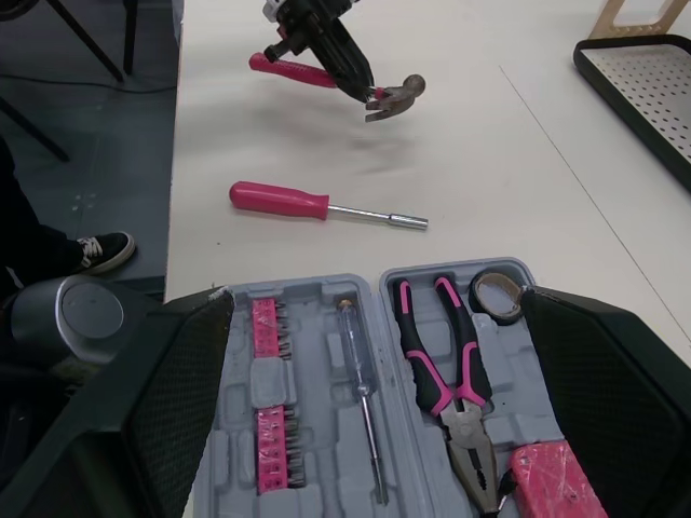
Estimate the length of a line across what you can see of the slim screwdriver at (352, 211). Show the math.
True span: about 17.2 cm
Opposite edges: (229, 193), (428, 222)
Span in pixels = sqrt((428 - 229)^2 + (222 - 193)^2) = 201 px
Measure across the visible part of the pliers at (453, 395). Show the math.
True span: about 4.8 cm
Opposite edges: (418, 405), (489, 386)
Span in pixels = sqrt((489 - 418)^2 + (405 - 386)^2) = 73 px
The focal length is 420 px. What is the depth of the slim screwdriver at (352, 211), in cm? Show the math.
Depth = focal length * true span / span in pixels = 420 * 17.2 / 201 = 35.9 cm
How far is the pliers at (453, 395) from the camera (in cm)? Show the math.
Depth = focal length * true span / span in pixels = 420 * 4.8 / 73 = 27.6 cm
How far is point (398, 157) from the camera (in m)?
0.416
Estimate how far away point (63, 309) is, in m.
0.349
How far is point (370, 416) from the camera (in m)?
0.258
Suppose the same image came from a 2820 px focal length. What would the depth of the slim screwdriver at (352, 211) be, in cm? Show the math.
Depth = focal length * true span / span in pixels = 2820 * 17.2 / 201 = 241.3 cm
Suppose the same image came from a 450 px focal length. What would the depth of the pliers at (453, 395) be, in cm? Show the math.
Depth = focal length * true span / span in pixels = 450 * 4.8 / 73 = 29.6 cm
